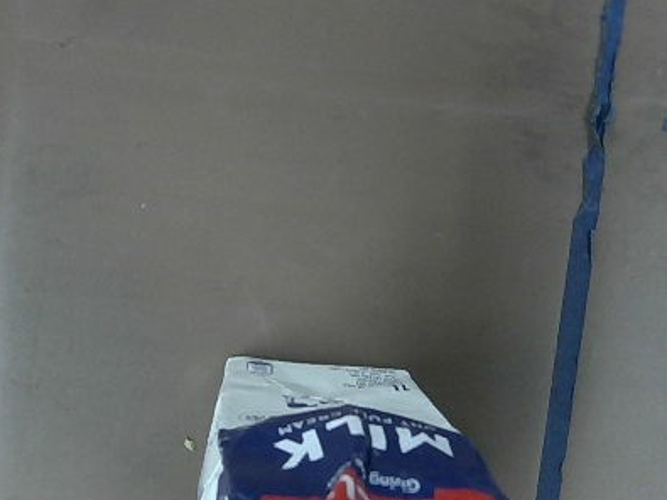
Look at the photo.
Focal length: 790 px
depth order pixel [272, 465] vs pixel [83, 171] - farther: pixel [83, 171]
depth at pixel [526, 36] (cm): 32.4
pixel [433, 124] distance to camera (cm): 32.0
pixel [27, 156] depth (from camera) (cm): 30.2
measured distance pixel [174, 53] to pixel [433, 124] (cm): 10.5
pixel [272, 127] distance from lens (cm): 31.3
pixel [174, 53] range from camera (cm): 30.8
